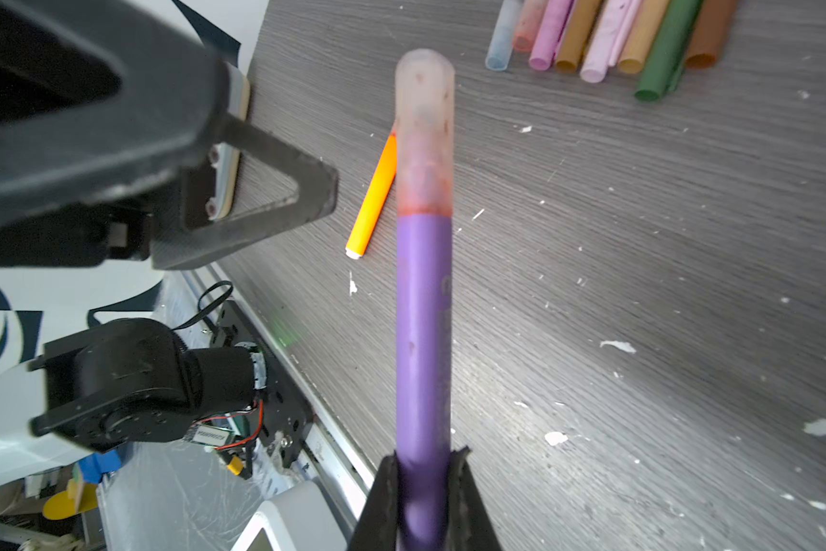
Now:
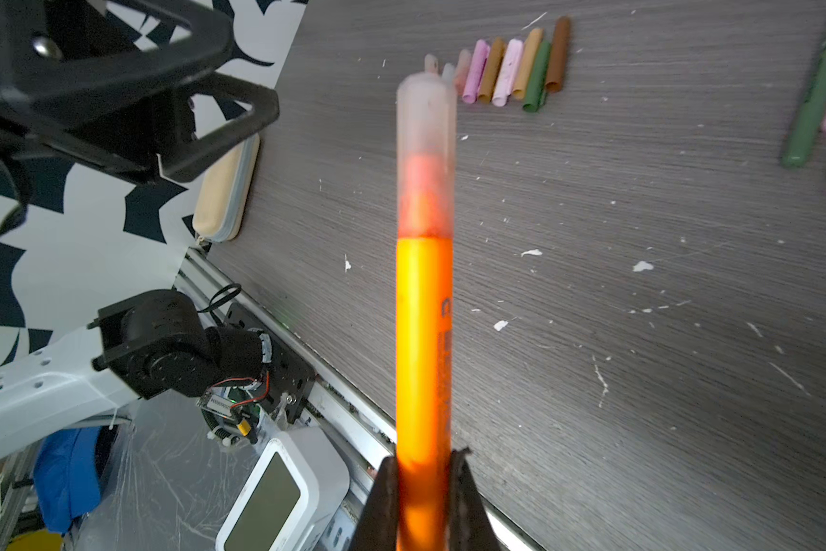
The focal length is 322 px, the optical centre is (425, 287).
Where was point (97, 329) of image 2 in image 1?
[40, 372]
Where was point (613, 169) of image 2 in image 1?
[797, 237]
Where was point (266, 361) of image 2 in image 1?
[260, 387]
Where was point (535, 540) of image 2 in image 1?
out of view
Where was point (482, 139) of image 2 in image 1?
[556, 137]
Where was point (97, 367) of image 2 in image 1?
[35, 432]
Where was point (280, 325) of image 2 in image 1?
[276, 341]
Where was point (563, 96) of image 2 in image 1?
[715, 77]
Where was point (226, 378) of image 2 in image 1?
[210, 415]
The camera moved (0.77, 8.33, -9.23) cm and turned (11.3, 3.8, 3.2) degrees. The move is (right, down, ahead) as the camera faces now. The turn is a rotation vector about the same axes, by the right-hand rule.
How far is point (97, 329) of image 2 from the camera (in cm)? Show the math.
Match in image 1: (40, 372)
Lens distortion: small
Without the rotation = (40, 372) rotated by (-11.3, -3.8, -3.2) degrees = (-47, 484)
Parallax in y = 484 − 329 = 155 px
Pixels from centre = 484 − 287 = 197 px
Depth = (focal length × move down − pixels from centre × move ahead) / parallax = (322 × 8.33 − 197 × (-9.23)) / 155 = (2682.26 − (-1818.31)) / 155 = 4500.57 / 155 = 29.0 cm
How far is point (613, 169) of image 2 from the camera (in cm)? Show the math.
Match in image 1: (797, 237)
Lens distortion: small
Without the rotation = (797, 237) rotated by (-11.3, -3.8, -3.2) degrees = (744, 284)
Parallax in x = 744 − 613 = 131 px
Pixels from centre = 744 − 425 = 319 px
Depth = (focal length × move right − pixels from centre × move ahead) / parallax = (322 × 0.77 − 319 × (-9.23)) / 131 = (247.94 − (-2944.37)) / 131 = 3192.31 / 131 = 24.4 cm
